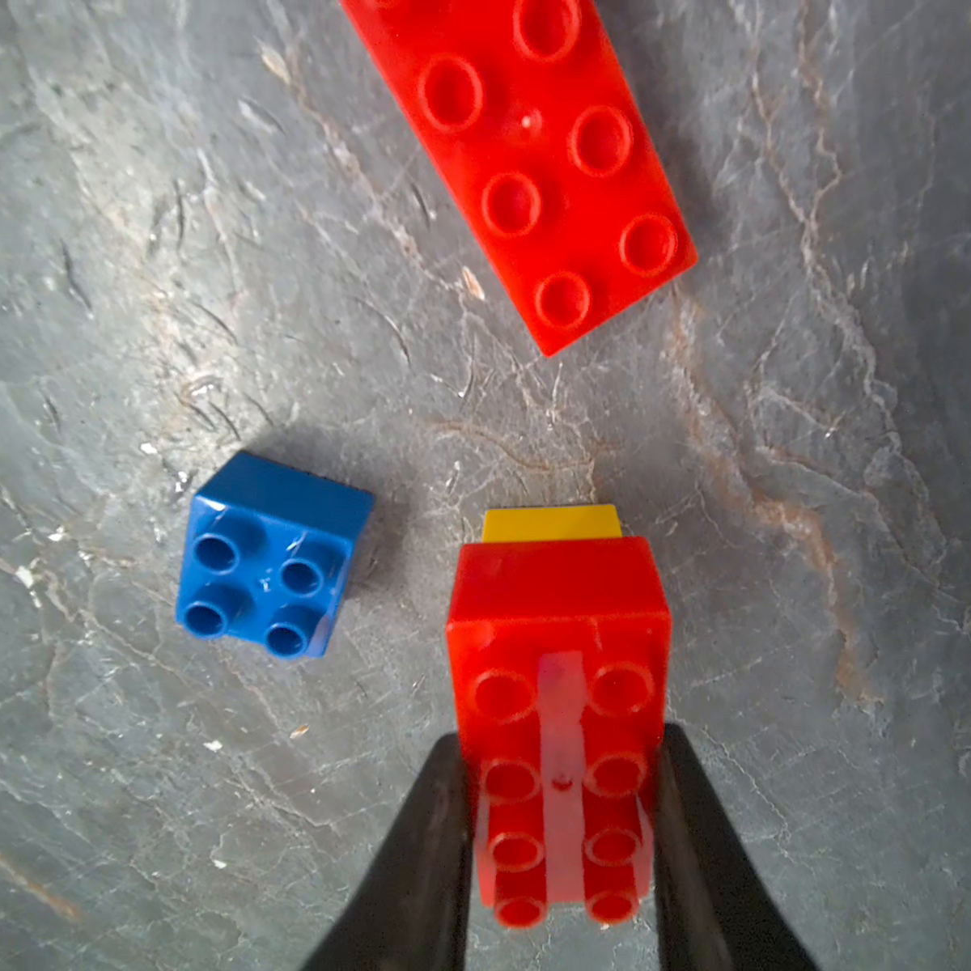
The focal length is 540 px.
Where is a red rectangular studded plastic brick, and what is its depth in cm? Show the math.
Position in the image: (506, 78)
Opposite edges: (444, 179), (623, 76)
Size in pixels = √((623 − 444)² + (179 − 76)²) = 207 px
Physical size ≈ 3.1 cm
Depth = focal length × physical size ÷ size in pixels = 540 × 3.1 ÷ 207 = 8.1 cm
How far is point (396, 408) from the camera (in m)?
0.12
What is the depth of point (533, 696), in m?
0.08
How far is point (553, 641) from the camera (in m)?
0.08
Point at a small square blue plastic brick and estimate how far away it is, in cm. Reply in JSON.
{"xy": [279, 523], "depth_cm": 10.9}
